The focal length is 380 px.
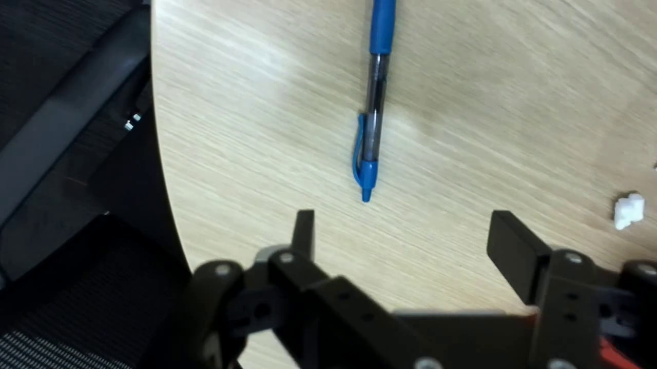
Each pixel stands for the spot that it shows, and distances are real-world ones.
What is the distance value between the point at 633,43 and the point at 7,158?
498 mm

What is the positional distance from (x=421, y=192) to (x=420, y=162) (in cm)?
2.0

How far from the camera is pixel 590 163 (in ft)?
0.742

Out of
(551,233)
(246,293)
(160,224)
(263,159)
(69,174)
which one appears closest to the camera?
(246,293)

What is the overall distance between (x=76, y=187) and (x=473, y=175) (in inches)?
47.72

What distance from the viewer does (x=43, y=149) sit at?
1.194 ft

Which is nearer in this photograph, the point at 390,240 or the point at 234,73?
the point at 234,73

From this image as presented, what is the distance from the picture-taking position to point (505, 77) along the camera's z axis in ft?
0.667

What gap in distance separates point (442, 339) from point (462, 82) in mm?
156

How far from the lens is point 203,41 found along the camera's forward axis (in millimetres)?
193

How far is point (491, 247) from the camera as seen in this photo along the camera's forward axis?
162 millimetres

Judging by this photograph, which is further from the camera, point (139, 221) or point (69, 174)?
point (69, 174)

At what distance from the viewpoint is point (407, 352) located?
0.237 feet

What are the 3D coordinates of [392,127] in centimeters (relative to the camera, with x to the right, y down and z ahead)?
(3.5, -3.3, 21.6)

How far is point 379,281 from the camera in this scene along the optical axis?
0.867ft

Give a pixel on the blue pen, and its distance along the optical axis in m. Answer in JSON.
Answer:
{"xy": [375, 97], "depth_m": 0.202}

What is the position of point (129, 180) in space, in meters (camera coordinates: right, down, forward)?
(-0.267, -0.007, 0.498)

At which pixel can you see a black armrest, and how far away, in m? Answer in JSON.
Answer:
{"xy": [77, 102], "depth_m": 0.357}

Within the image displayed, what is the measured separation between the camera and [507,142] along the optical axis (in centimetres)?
22.0
